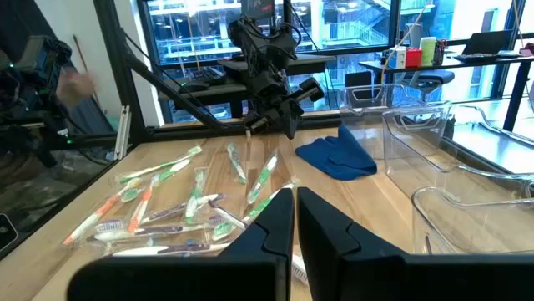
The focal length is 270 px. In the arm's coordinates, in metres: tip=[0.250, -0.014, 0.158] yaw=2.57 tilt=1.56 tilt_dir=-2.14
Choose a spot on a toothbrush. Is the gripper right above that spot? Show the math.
Toothbrush: at (92, 220)
Going straight down, the gripper lands: below the image
Gap right in the image ≈ -0.294 m
Gap up in the image ≈ 0.239 m
Image right, in the arm's axes = (cos(yaw), sin(yaw)) = (cos(2.57), sin(2.57)) = (-0.841, 0.541)
Image up, in the arm's axes = (-sin(yaw), cos(yaw)) = (-0.541, -0.841)
Move = gap right × image right + gap up × image up = -0.294 × (-0.841, 0.541) + 0.239 × (-0.541, -0.841) = (0.118, -0.360) m
Goal = tip + move = (0.250, -0.014) + (0.118, -0.360) = (0.368, -0.374) m
Distance to move = √(0.118² + (-0.360)²) = 0.379 m
Lined up (within 0.02 m)? 0.379 ≥ 0.02, so no
